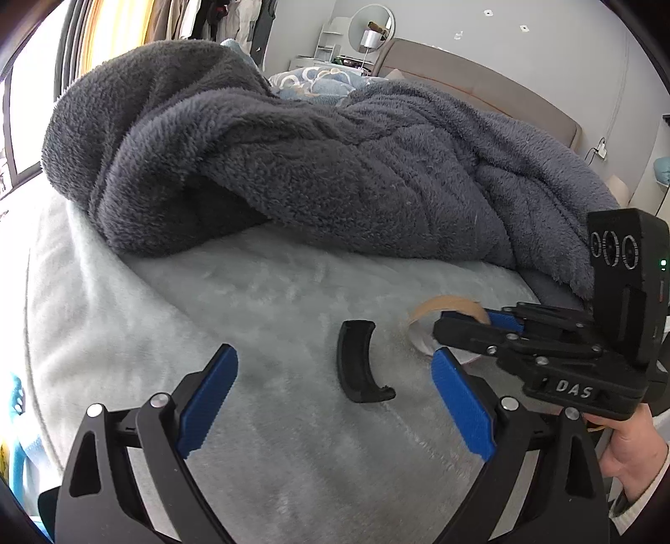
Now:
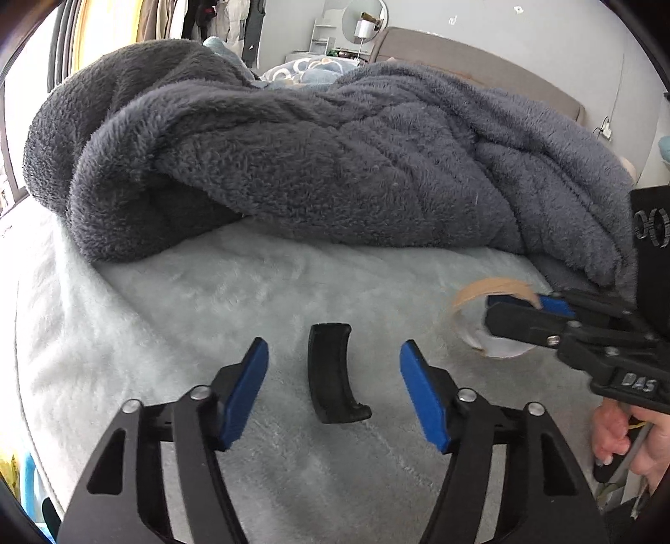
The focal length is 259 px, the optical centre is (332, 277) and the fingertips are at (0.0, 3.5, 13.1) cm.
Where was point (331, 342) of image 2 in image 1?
[357, 337]
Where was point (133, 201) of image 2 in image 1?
[172, 198]
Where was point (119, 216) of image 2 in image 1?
[158, 212]
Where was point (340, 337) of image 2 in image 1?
[365, 333]
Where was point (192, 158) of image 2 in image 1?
[239, 166]
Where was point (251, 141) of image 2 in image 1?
[293, 156]
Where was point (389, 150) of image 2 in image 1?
[402, 170]
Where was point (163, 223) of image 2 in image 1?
[195, 222]
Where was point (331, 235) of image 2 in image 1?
[350, 244]
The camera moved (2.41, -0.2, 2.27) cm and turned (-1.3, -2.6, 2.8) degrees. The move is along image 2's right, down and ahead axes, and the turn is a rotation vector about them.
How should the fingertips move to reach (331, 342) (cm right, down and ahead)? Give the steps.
In image 1: (357, 337)
Lens distortion: small
Without the rotation = (357, 337) rotated by (1.3, 2.6, -2.8) degrees = (372, 330)
Shift in x = 372 - 331 = 41 px
Pixels from centre = 372 - 332 = 40 px
Depth = (focal length × move right - pixels from centre × move ahead) / shift = (259 × 2.41 - 40 × 2.27) / 41 = (624.19 - 90.8) / 41 = 533.39 / 41 = 13.0 cm
Right of the camera = (x - centre x) × depth / focal length = (331 - 332) × 13.0 / 259 = -0.1 cm
Down from the camera = (y - centre y) × depth / focal length = (342 - 277) × 13.0 / 259 = 3.3 cm
Offset = (right, down, depth) - fingertips = (-0.1, 3.3, 13.0) - (0.0, 3.5, 13.1) = (-0.1, -0.2, -0.1) cm
Would closing now pinch that exact spot? yes
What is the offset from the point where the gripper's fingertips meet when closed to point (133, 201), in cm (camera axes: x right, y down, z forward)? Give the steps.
In image 1: (172, 198)
Lens distortion: too large to triangulate
Depth ≈ 11.8 cm
Right of the camera ≈ -12.2 cm
Down from the camera ≈ -4.7 cm
Offset = (right, down, depth) - fingertips = (-12.2, -4.7, 11.8) - (0.0, 3.5, 13.1) = (-12.2, -8.2, -1.3) cm
Would closing now pinch that exact spot? no
